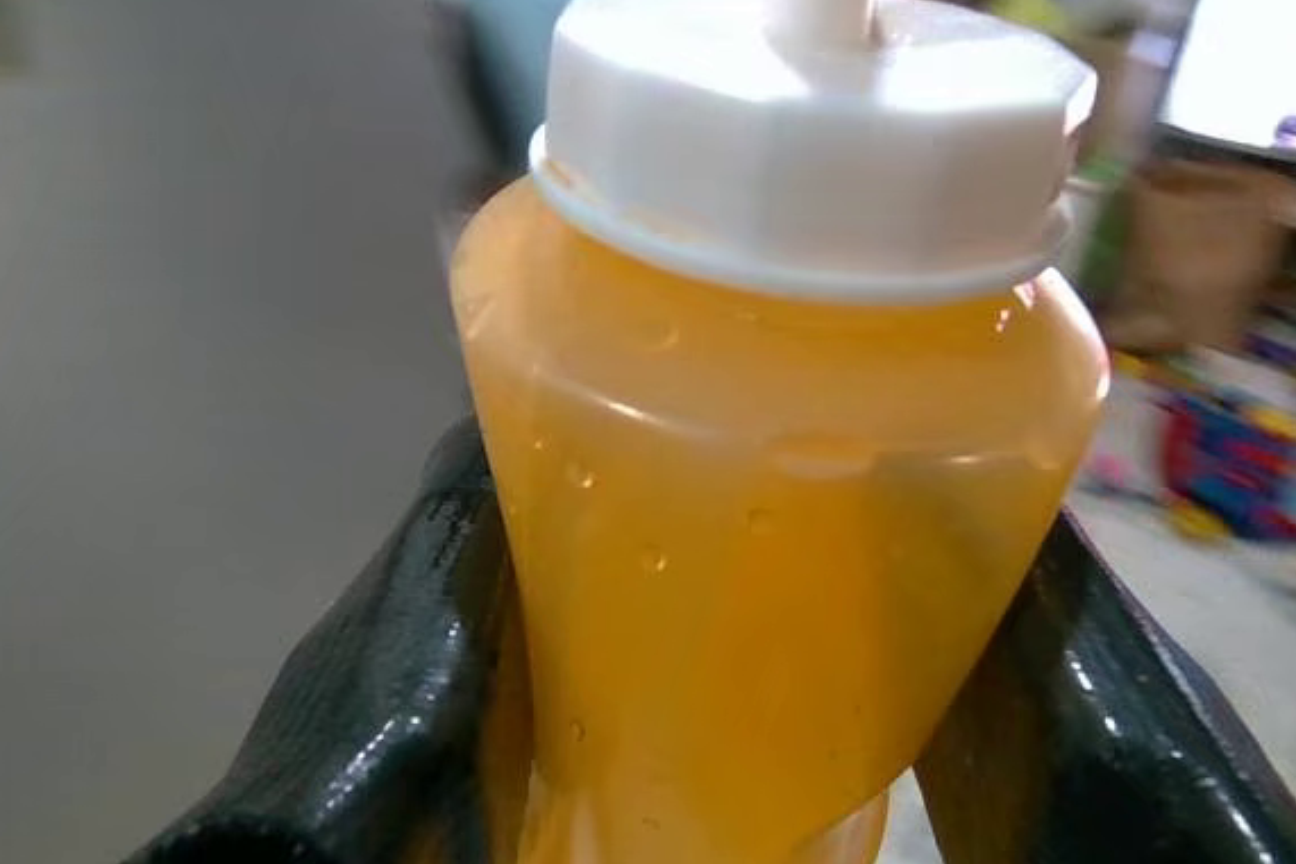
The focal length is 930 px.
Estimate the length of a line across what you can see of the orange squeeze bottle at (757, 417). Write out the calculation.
Actual size ≈ 4.2 cm
Edge pixels: (482, 433), (1101, 399)
Size in the image = √((1101 - 482)² + (433 - 399)²) = 620 px
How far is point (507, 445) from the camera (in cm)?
6.0
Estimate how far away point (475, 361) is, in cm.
6.1
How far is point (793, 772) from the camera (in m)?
0.07
